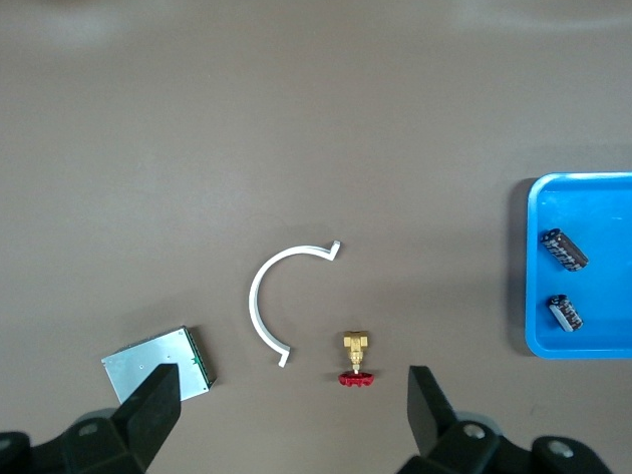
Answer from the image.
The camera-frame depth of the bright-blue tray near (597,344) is 55.8 cm.
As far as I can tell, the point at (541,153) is 55.9 cm from the camera.
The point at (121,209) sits 57.8 cm from the camera.
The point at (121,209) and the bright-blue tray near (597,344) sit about 72.7 cm from each other.
